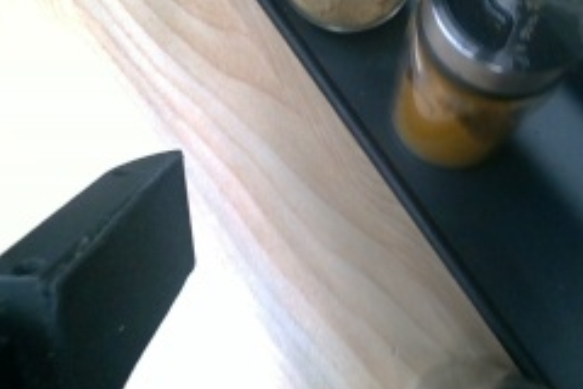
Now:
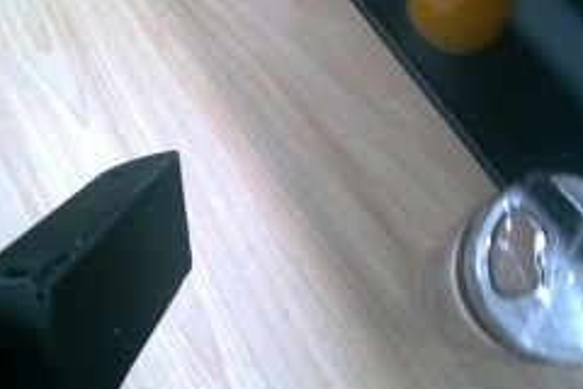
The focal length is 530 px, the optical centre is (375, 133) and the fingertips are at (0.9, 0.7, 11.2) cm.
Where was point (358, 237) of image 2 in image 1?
[336, 373]
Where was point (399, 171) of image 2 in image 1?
[382, 298]
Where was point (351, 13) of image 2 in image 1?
[333, 118]
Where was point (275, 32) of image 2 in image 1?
[250, 136]
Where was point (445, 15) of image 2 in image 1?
[434, 137]
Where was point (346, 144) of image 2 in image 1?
[325, 267]
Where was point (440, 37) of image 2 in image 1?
[430, 152]
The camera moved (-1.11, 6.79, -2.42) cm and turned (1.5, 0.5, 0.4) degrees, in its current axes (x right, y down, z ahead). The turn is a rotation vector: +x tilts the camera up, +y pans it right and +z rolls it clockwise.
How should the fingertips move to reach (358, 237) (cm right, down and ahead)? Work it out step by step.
Same point in image 1: (336, 373)
Lens distortion: small
With the camera's turn undone = (336, 373) rotated by (-1.5, -0.5, -0.4) degrees = (333, 390)
Shift in y = 390 - 237 = 153 px
Pixels from centre = 390 - 133 = 257 px
Depth = (focal length * move down - pixels from centre * move ahead) / shift = (530 * 6.79 - 257 * (-2.42)) / 153 = (3598.7 - (-621.94)) / 153 = 4220.64 / 153 = 27.6 cm
Right of the camera = (x - centre x) * depth / focal length = (358 - 375) * 27.6 / 530 = -0.9 cm
Down from the camera = (y - centre y) * depth / focal length = (237 - 133) * 27.6 / 530 = 5.4 cm
From the fingertips = (right, down, depth) - fingertips = (-0.9, 5.4, 27.6) - (0.9, 0.7, 11.2) = (-1.8, 4.7, 16.4) cm
Between the fingers? no
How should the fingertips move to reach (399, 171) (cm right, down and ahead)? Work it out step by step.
Same point in image 1: (382, 298)
Lens distortion: small
With the camera's turn undone = (382, 298) rotated by (-1.5, -0.5, -0.4) degrees = (379, 313)
Shift in y = 313 - 171 = 142 px
Pixels from centre = 313 - 133 = 180 px
Depth = (focal length * move down - pixels from centre * move ahead) / shift = (530 * 6.79 - 180 * (-2.42)) / 142 = (3598.7 - (-435.6)) / 142 = 4034.3 / 142 = 28.4 cm
Right of the camera = (x - centre x) * depth / focal length = (399 - 375) * 28.4 / 530 = 1.3 cm
Down from the camera = (y - centre y) * depth / focal length = (171 - 133) * 28.4 / 530 = 2.0 cm
From the fingertips = (right, down, depth) - fingertips = (1.3, 2.0, 28.4) - (0.9, 0.7, 11.2) = (0.4, 1.3, 17.2) cm
Between the fingers? no
